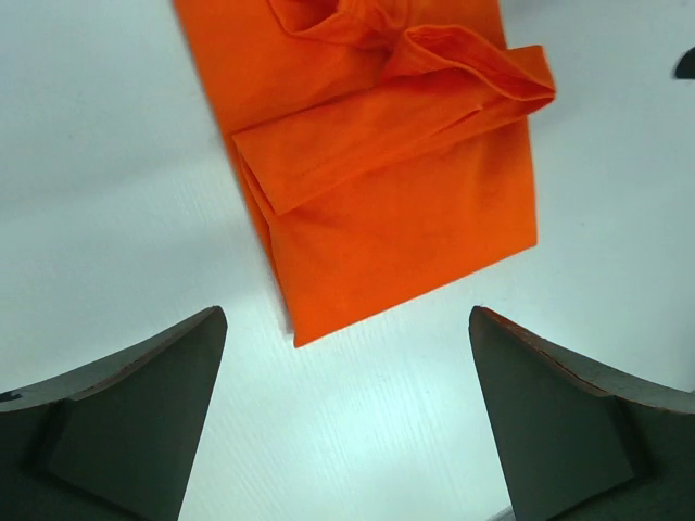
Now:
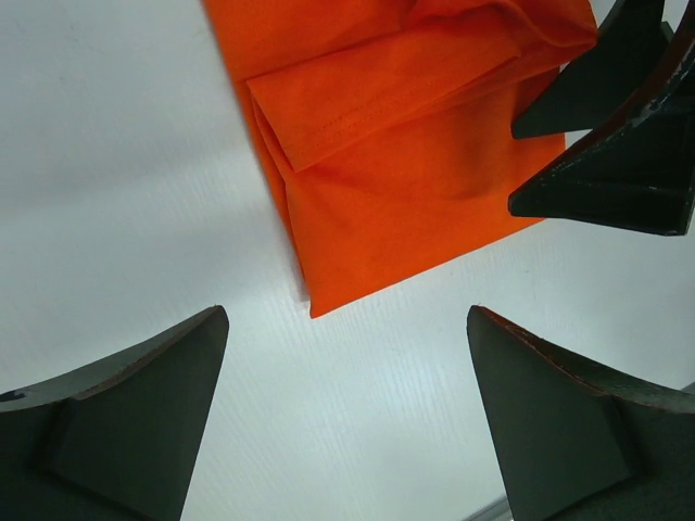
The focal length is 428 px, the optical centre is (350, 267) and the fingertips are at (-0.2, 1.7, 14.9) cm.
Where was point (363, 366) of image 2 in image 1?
[350, 393]
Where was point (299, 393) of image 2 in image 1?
[289, 420]
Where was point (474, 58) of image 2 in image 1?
[439, 112]
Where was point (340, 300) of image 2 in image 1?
[324, 330]
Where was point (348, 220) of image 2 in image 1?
[329, 258]
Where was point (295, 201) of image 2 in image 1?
[279, 242]
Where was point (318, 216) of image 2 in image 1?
[301, 254]
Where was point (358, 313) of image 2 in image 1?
[344, 343]
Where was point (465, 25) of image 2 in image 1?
[431, 84]
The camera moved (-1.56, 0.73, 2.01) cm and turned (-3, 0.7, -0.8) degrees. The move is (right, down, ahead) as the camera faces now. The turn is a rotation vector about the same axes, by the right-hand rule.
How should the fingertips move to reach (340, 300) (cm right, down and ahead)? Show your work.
In image 1: (324, 330)
Lens distortion: small
Without the rotation = (324, 330) rotated by (3, -0.7, 0.8) degrees = (318, 307)
Parallax in x = 318 − 340 = -22 px
Pixels from centre = 318 − 350 = -32 px
Depth = (focal length × move right − pixels from centre × move ahead) / parallax = (428 × (-1.56) − (-32) × 2.01) / (-22) = (-667.68 − (-64.32)) / (-22) = -603.36 / (-22) = 27.4 cm
Right of the camera = (x − centre x) × depth / focal length = (340 − 350) × 27.4 / 428 = -0.6 cm
Down from the camera = (y − centre y) × depth / focal length = (300 − 267) × 27.4 / 428 = 2.1 cm
Offset = (right, down, depth) − fingertips = (-0.6, 2.1, 27.4) − (-0.2, 1.7, 14.9) = (-0.4, 0.4, 12.5) cm
Would closing now pinch that exact spot? no
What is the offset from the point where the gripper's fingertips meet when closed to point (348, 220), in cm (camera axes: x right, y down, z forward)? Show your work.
In image 1: (329, 258)
Lens distortion: small
Without the rotation = (329, 258) rotated by (3, -0.7, 0.8) degrees = (324, 235)
Parallax in x = 324 − 348 = -24 px
Pixels from centre = 324 − 350 = -26 px
Depth = (focal length × move right − pixels from centre × move ahead) / parallax = (428 × (-1.56) − (-26) × 2.01) / (-24) = (-667.68 − (-52.26)) / (-24) = -615.42 / (-24) = 25.6 cm
Right of the camera = (x − centre x) × depth / focal length = (348 − 350) × 25.6 / 428 = -0.1 cm
Down from the camera = (y − centre y) × depth / focal length = (220 − 267) × 25.6 / 428 = -2.8 cm
Offset = (right, down, depth) − fingertips = (-0.1, -2.8, 25.6) − (-0.2, 1.7, 14.9) = (0.1, -4.5, 10.7) cm
Would closing now pinch that exact spot? no
